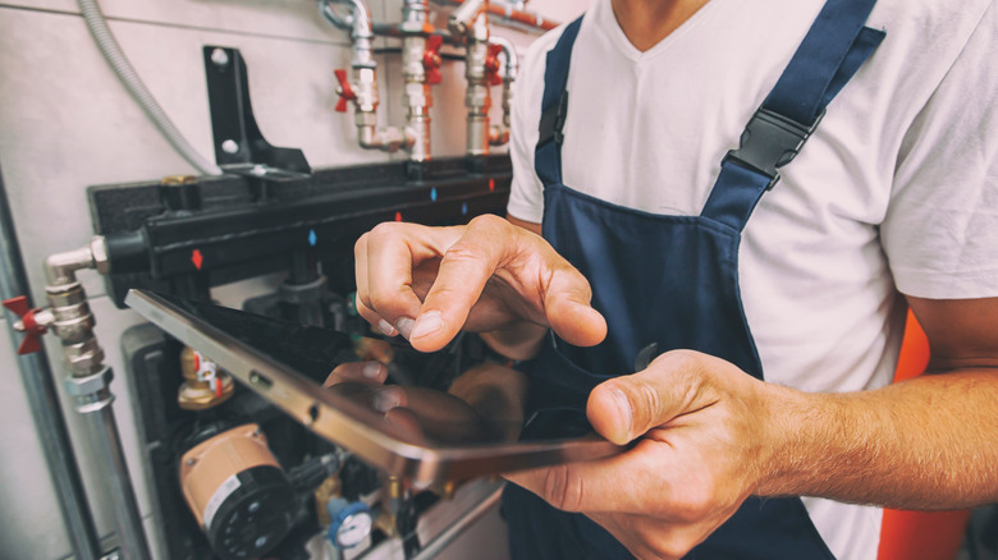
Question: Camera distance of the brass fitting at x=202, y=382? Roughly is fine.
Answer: approx. 0.53 meters

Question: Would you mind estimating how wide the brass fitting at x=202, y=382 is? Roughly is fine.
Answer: approx. 0.05 meters

